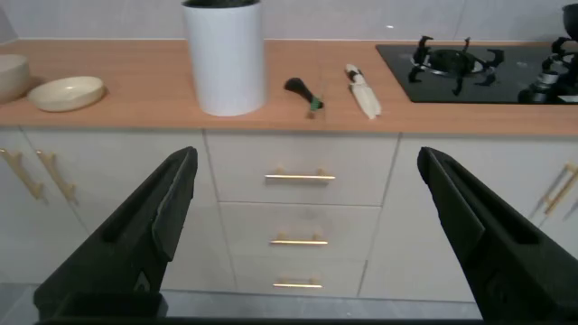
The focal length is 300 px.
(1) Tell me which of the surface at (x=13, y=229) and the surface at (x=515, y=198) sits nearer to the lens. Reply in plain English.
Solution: Should be the surface at (x=515, y=198).
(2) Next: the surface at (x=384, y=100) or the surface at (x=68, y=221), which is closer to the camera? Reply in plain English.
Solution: Should be the surface at (x=384, y=100).
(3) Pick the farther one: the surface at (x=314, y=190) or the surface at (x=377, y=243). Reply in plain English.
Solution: I'd go with the surface at (x=377, y=243).
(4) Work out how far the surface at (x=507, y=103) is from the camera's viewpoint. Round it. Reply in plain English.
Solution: Roughly 0.60 metres from the viewpoint.
